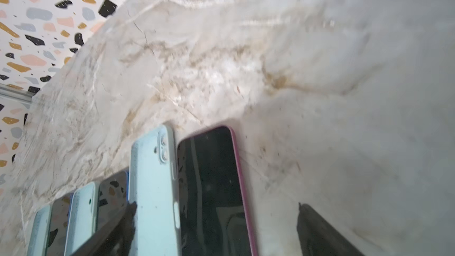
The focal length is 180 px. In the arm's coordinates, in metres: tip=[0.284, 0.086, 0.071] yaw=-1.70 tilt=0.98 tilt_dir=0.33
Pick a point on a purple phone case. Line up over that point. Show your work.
Purple phone case: pixel (206, 130)
Going straight down, the gripper lands at: (260, 204)
Error right in the image ~ -0.053 m
Error up in the image ~ 0.068 m
Image right, in the arm's axes = (cos(yaw), sin(yaw)) = (cos(-1.70), sin(-1.70)) = (-0.129, -0.992)
Image up, in the arm's axes = (-sin(yaw), cos(yaw)) = (0.992, -0.129)
Move = error right * image right + error up * image up = -0.053 * (-0.129, -0.992) + 0.068 * (0.992, -0.129) = (0.074, 0.044) m
New position = tip + move = (0.284, 0.086) + (0.074, 0.044) = (0.358, 0.130) m
Distance to move = sqrt(0.074**2 + 0.044**2) = 0.086 m
Already lined up (within 0.02 m)? 0.086 >= 0.02, so no
